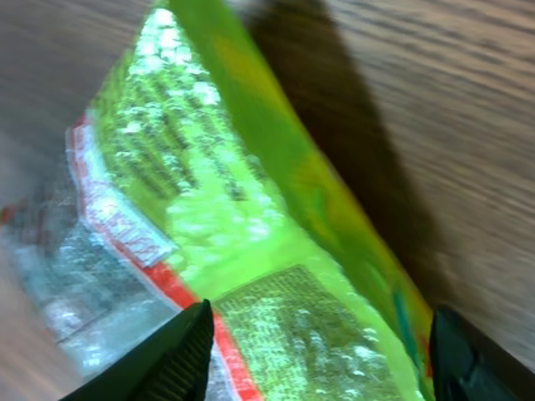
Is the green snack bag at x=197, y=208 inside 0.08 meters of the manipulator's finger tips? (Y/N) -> Y
